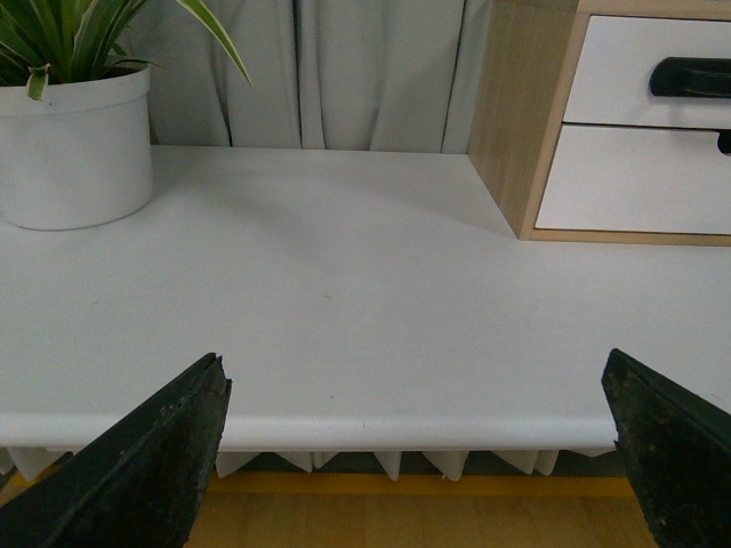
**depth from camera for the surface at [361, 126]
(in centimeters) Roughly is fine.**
roughly 65 centimeters

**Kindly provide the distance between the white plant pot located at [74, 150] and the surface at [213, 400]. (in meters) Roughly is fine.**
roughly 0.41 meters

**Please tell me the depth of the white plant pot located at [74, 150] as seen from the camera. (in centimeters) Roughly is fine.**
roughly 40 centimeters

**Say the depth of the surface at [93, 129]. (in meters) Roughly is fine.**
roughly 0.40 meters

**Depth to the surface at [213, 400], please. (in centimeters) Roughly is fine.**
roughly 9 centimeters

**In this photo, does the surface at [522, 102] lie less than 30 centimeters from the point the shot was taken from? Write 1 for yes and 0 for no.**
0

